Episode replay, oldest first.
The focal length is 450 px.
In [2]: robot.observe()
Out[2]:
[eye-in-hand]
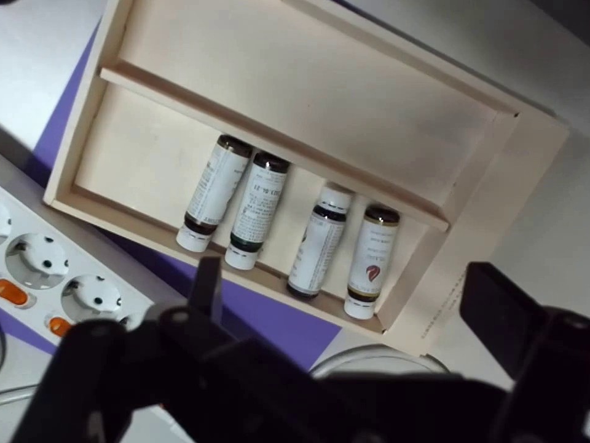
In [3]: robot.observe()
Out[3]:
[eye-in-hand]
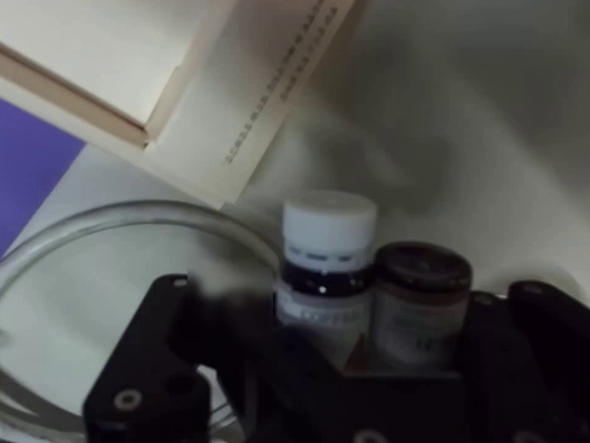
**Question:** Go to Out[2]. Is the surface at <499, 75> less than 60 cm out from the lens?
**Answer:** Yes

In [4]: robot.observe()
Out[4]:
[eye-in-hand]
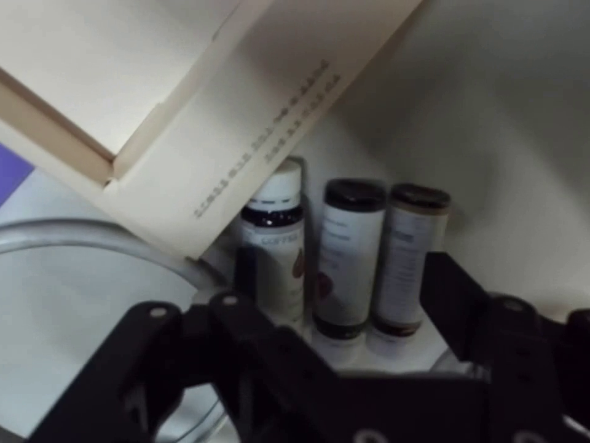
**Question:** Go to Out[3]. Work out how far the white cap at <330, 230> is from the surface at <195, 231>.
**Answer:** About 9.8 cm

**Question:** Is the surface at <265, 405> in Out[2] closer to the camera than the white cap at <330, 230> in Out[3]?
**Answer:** Yes

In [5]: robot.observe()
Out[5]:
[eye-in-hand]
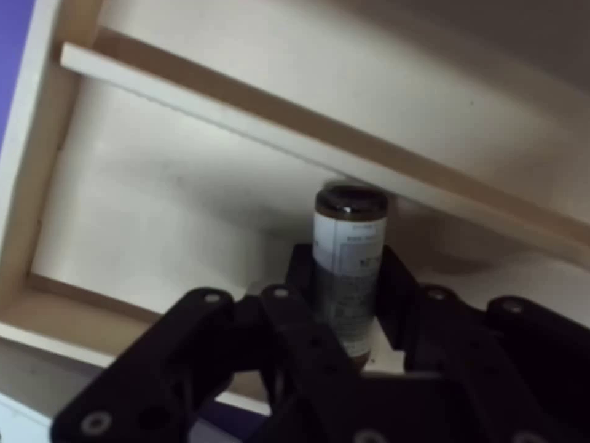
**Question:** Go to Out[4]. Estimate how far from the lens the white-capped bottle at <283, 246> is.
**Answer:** About 16.9 cm

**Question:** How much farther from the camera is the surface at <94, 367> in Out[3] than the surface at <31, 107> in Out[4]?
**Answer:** 6.0 cm

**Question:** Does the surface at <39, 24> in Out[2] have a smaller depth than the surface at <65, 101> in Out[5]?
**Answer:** No

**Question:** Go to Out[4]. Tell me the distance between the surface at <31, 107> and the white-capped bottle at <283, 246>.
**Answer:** About 9.6 cm

